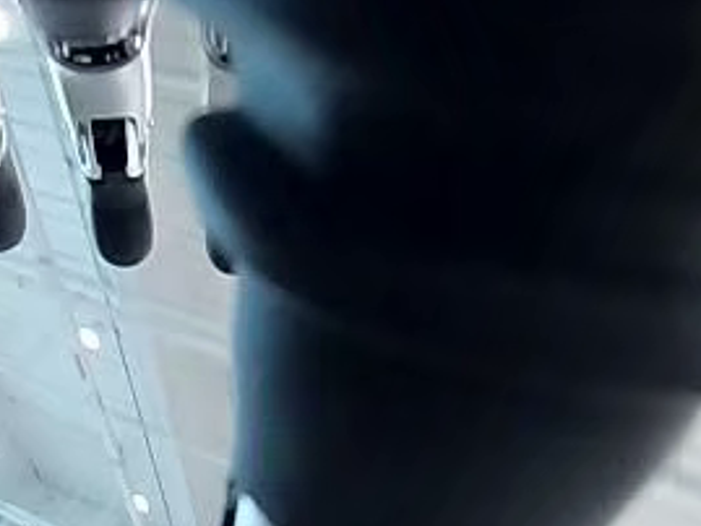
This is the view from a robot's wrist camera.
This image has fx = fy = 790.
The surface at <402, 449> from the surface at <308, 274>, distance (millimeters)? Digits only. 16
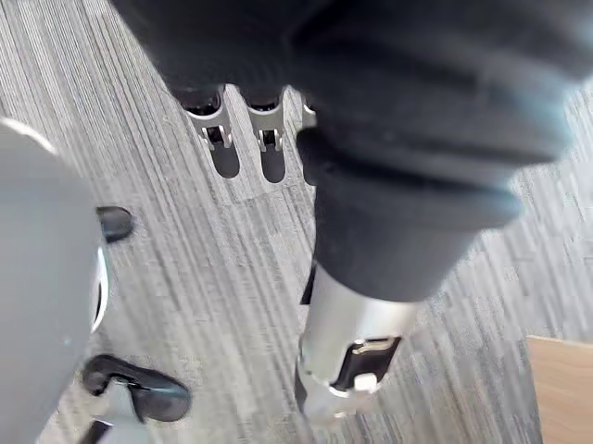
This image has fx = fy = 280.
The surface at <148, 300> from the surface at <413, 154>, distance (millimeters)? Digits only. 535
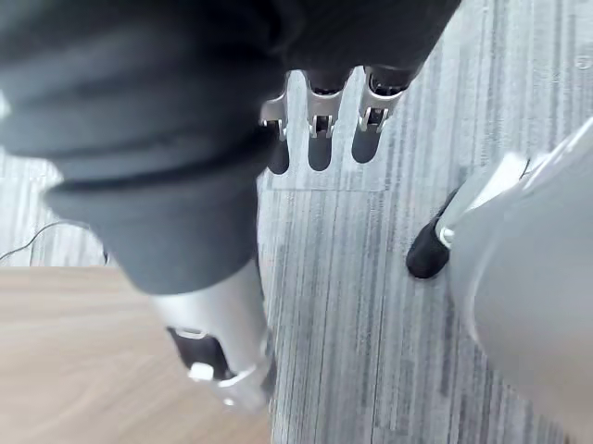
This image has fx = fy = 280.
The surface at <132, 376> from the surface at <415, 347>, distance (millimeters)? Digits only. 482
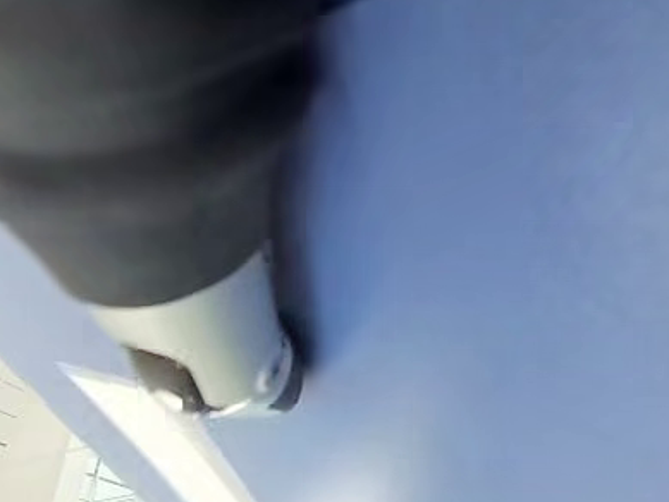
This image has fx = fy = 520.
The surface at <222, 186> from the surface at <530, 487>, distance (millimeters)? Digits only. 90
